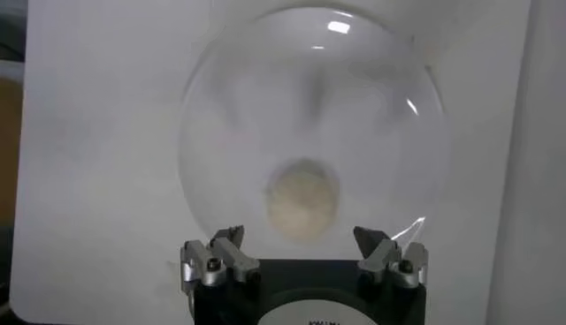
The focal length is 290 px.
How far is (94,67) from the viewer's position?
1.096ft

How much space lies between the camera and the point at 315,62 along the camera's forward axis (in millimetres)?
343

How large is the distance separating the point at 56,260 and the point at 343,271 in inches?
13.92

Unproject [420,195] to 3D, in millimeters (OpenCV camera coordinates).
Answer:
(168, 37, 365)

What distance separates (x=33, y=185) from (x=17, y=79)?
77.9 centimetres

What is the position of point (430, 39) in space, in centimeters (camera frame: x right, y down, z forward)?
(17.9, -15.8, 36.3)

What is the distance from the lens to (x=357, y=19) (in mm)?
349

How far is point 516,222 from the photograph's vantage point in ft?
1.19

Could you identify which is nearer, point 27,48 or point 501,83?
point 27,48

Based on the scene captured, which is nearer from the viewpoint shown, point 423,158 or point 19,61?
point 423,158

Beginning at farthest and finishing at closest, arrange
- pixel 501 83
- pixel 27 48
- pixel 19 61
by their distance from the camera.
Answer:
pixel 19 61
pixel 501 83
pixel 27 48

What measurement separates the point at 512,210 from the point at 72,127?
543 mm

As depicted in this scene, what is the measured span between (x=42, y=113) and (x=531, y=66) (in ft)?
1.93

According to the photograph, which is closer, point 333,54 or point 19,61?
point 333,54

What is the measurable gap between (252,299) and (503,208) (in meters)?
0.38

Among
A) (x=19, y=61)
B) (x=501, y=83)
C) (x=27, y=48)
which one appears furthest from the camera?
(x=19, y=61)

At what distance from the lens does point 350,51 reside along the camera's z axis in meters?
0.34

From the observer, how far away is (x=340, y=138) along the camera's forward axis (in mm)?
359

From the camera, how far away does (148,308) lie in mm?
353

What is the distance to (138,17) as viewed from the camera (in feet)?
1.10

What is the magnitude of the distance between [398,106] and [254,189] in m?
0.20

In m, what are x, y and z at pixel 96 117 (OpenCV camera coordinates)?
(-0.219, -0.057, 0.337)

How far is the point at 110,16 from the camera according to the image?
334mm
